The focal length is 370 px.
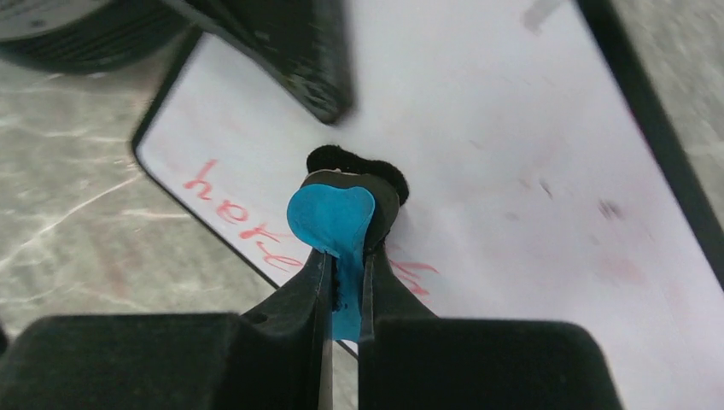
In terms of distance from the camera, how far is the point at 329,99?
0.11 metres

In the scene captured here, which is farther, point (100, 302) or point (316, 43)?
point (100, 302)

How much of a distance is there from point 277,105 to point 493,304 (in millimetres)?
128

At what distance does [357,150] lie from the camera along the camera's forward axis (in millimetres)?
134

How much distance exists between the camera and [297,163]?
0.15 metres

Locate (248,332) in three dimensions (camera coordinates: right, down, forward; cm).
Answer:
(-1.4, 1.5, 4.2)

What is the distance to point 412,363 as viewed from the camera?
0.108 ft

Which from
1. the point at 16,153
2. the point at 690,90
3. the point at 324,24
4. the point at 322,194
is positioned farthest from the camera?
the point at 690,90

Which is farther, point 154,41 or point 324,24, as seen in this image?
point 154,41

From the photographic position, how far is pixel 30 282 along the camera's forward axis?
24.8 cm

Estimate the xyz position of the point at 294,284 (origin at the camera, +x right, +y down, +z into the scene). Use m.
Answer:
(-0.020, 0.021, 0.098)

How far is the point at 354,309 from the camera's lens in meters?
0.13

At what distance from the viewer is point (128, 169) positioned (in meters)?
0.25

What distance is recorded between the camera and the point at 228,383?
0.04 meters

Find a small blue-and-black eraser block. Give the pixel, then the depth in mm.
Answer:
(331, 217), 120 mm

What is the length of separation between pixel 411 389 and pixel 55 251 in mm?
306

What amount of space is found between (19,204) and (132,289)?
0.09 meters

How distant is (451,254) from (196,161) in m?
0.12
